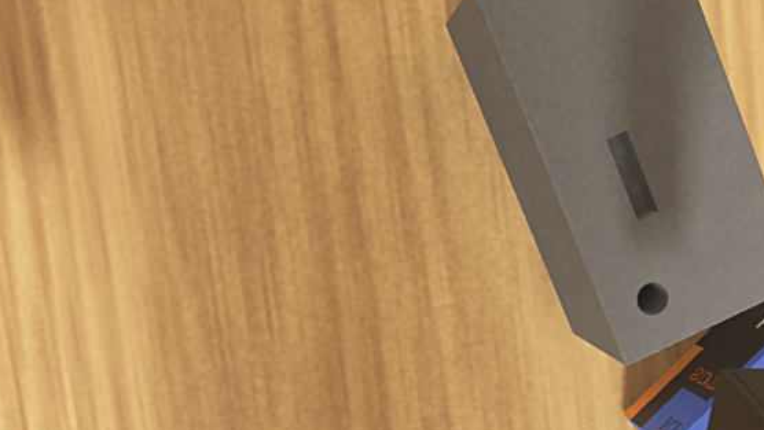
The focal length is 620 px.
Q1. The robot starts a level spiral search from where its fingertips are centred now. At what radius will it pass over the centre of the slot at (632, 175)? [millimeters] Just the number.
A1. 64

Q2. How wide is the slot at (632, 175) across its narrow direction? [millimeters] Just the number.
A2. 4

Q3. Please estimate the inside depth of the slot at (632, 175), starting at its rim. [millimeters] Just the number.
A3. 3

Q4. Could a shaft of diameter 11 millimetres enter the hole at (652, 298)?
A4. No

